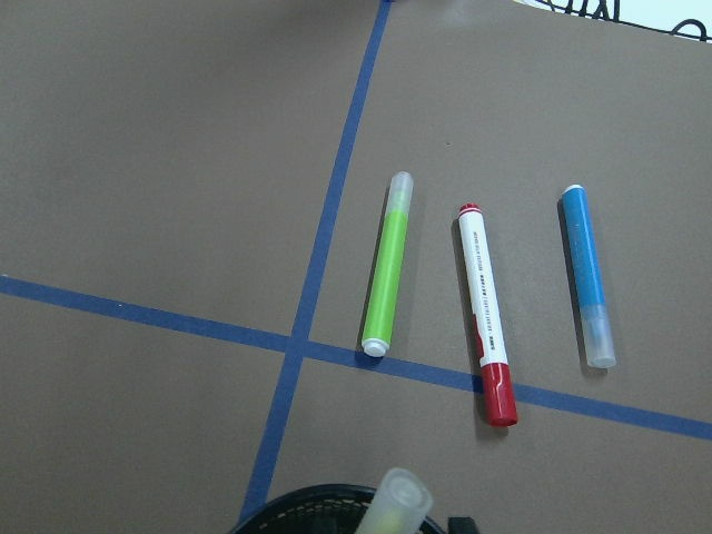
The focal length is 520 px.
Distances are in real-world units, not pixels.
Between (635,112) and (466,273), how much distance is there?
23.5cm

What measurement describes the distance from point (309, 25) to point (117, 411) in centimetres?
35.2

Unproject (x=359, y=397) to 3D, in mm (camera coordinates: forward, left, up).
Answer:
(276, -2, -69)

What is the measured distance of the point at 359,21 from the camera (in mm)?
461

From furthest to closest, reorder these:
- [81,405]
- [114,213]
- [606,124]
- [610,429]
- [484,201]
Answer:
[606,124] > [484,201] > [114,213] > [610,429] > [81,405]

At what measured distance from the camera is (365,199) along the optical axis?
0.351 m

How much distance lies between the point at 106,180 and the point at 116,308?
98mm

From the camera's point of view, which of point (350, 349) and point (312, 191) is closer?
point (350, 349)

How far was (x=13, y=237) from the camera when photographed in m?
0.308

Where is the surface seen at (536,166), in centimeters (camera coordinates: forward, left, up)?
(38.4, -13.4, 7.6)

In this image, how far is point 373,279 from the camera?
12.46 inches

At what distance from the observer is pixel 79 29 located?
0.418 metres

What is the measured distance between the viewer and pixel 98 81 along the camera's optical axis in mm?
387

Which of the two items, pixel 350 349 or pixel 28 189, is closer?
pixel 350 349

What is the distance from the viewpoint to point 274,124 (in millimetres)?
381

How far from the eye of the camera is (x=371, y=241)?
0.333 m

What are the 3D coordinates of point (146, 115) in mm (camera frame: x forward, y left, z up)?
(373, 152, 111)

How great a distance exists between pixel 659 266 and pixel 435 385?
18.2 cm

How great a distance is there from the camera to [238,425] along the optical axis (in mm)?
262

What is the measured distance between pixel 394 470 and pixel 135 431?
13.0 cm

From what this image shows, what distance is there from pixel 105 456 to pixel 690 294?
1.169 feet

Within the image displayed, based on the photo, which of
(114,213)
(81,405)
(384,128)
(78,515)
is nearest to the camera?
(78,515)

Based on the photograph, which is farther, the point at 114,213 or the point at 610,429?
the point at 114,213
